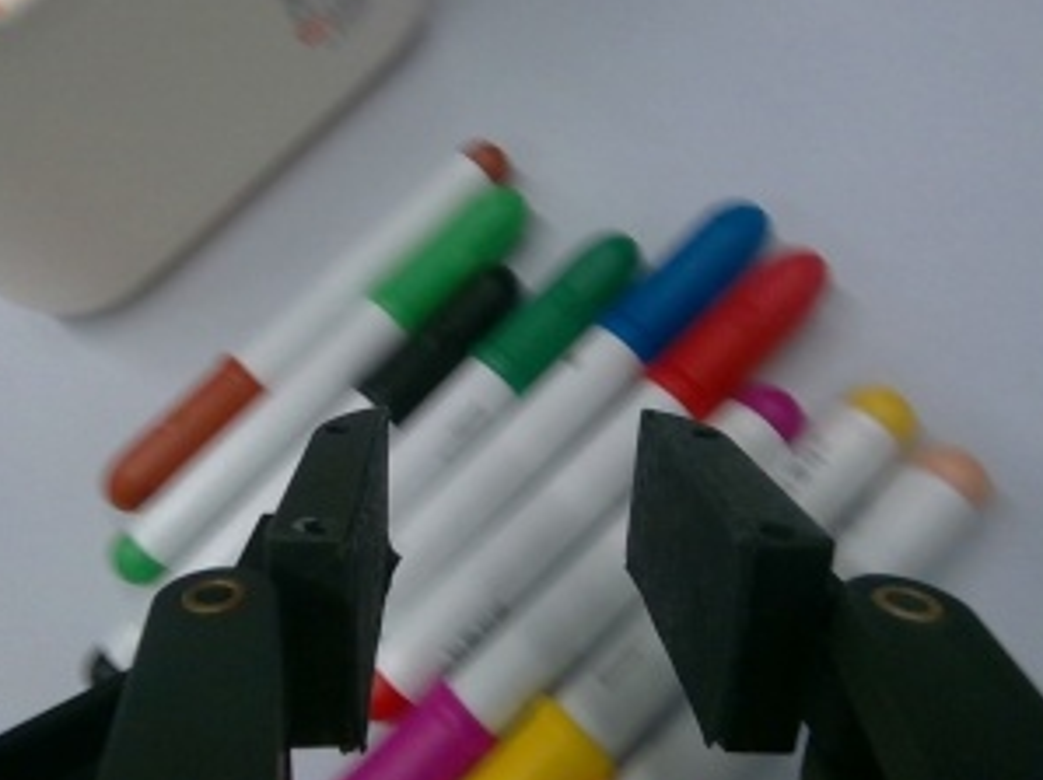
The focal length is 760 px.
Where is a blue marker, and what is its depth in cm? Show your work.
Position in the image: (642, 309)
Opposite edges: (403, 557), (760, 211)
Apparent span = √((760 − 403)² + (557 − 211)²) = 497 px
Physical span ≈ 10.9 cm
Depth = focal length × physical span ÷ apparent span = 760 × 10.9 ÷ 497 = 16.7 cm
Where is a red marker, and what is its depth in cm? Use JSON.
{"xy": [673, 390], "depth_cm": 15.7}
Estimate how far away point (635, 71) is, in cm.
21.1
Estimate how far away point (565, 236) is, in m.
0.20
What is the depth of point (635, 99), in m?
0.21
